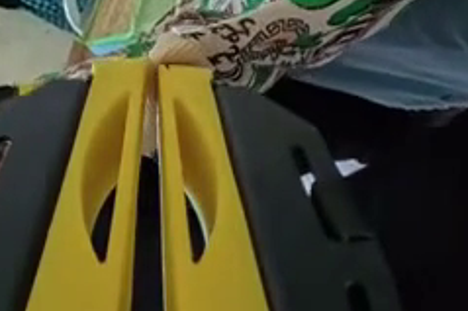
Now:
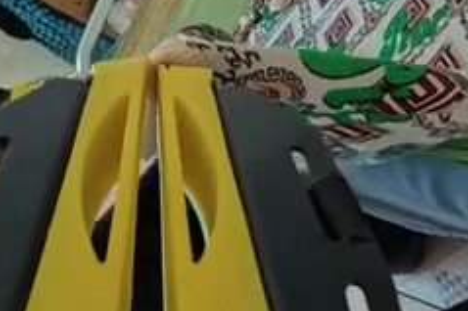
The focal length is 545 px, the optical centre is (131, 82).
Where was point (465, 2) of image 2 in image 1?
out of view
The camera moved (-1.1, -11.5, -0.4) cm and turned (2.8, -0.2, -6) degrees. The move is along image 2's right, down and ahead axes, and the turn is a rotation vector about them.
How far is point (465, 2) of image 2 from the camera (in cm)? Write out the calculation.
In image 1: out of view, so can't triangulate
Depth ≈ 49.1 cm
